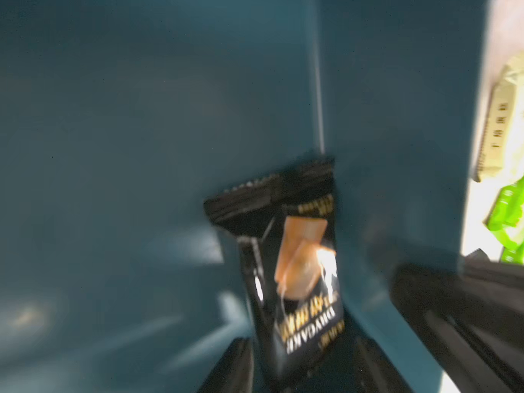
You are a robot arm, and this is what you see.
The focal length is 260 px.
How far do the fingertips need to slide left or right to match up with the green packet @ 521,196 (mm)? right by 184 mm
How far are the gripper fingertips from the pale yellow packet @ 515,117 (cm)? 20.0 cm
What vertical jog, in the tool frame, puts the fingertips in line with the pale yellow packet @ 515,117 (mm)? up by 55 mm
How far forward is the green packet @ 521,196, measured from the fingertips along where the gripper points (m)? 0.123 m
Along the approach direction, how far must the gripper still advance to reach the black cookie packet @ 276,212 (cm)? 2.7 cm
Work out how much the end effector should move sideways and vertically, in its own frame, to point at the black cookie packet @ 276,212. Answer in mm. left by 7 mm, up by 36 mm
